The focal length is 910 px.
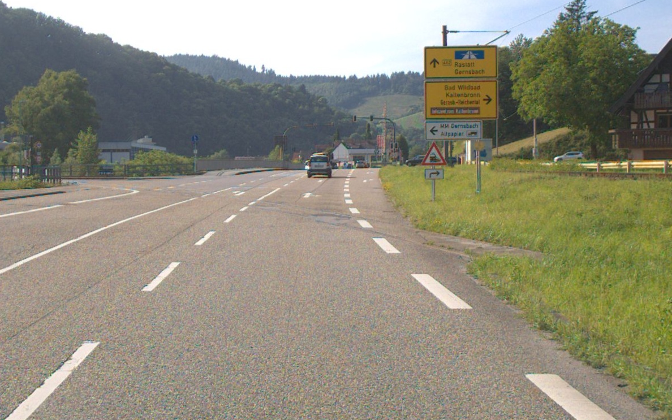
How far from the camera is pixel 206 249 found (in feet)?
47.3

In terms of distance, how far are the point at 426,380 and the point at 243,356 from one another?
4.63 ft

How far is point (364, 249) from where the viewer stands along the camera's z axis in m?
15.0

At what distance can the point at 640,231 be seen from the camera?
16.2 m

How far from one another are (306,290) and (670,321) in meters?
4.03

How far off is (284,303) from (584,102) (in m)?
71.2

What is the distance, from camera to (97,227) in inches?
707

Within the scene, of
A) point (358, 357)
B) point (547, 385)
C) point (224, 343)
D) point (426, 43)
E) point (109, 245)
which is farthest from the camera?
point (426, 43)

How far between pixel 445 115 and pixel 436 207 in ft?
26.7

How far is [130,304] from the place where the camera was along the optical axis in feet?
29.5

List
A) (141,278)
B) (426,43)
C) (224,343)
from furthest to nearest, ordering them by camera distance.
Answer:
(426,43) → (141,278) → (224,343)

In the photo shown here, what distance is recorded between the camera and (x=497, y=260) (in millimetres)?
12488

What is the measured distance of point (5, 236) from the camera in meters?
15.6

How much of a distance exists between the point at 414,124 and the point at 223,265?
1764 centimetres

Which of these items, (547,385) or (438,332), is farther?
(438,332)

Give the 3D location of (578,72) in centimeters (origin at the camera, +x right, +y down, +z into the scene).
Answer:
(2049, -1115, 7807)

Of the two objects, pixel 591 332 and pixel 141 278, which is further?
pixel 141 278

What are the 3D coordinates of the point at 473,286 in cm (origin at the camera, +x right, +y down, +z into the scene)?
(159, 85, 1078)

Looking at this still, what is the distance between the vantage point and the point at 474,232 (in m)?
18.8

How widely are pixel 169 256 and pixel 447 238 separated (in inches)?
234

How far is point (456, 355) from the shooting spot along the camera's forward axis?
280 inches

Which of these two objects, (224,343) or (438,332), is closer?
(224,343)

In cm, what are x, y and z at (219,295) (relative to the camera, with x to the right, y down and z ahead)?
(-125, 88, 977)
